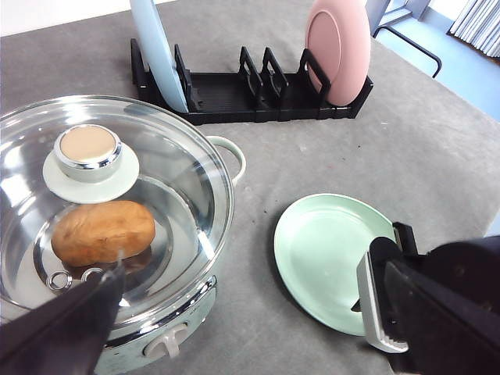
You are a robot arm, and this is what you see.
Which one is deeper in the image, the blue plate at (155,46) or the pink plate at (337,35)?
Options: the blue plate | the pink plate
the pink plate
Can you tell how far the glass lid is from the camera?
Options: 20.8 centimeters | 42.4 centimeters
42.4 centimeters
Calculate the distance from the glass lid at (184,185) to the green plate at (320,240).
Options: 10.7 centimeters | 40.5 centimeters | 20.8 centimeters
20.8 centimeters
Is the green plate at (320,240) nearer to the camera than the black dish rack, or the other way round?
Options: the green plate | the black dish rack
the green plate
